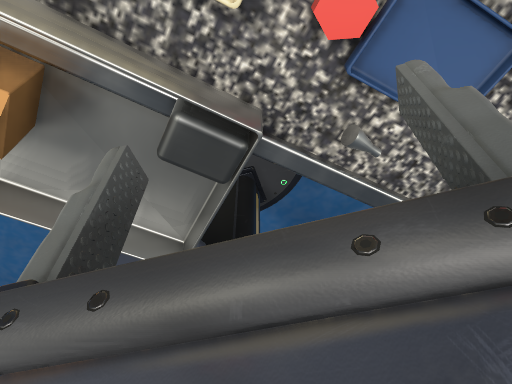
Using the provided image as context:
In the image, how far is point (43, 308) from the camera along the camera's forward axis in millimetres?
74

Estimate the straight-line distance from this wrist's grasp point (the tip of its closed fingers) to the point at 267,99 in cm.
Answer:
19.2

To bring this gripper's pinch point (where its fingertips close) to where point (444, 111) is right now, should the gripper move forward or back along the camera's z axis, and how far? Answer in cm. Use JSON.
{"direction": "back", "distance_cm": 4.8}

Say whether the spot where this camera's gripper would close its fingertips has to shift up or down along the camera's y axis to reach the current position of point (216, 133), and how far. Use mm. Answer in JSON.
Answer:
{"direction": "up", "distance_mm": 22}

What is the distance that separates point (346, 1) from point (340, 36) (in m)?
0.025

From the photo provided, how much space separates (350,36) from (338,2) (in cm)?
2.7

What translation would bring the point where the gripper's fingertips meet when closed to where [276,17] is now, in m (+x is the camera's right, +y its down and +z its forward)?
(0.015, -0.112, 0.140)

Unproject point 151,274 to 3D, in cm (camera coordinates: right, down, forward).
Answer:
(-2.0, 1.6, 7.2)

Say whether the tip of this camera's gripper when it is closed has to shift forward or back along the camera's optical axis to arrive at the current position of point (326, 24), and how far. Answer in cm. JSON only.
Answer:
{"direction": "forward", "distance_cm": 12.8}

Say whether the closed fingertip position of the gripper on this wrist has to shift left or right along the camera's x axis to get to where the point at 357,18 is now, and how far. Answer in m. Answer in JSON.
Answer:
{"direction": "right", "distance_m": 0.075}

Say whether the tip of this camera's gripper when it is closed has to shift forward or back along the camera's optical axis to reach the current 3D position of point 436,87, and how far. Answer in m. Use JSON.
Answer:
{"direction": "back", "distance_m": 0.038}

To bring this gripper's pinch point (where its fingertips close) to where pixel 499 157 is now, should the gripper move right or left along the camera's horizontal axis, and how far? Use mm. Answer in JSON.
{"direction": "right", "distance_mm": 54}

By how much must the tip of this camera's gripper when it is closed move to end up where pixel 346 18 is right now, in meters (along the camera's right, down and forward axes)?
(0.067, -0.104, 0.126)

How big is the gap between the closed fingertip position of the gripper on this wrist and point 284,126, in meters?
0.204

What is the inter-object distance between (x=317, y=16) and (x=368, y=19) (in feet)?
0.127

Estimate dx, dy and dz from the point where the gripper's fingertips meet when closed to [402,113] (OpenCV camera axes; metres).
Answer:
(0.055, -0.004, -0.011)

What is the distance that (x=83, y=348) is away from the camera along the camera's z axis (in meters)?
0.063

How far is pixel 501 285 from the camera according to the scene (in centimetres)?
5.1

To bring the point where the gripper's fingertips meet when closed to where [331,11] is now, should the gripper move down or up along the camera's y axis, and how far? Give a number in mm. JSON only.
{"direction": "up", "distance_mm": 108}

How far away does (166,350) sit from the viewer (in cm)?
5.8
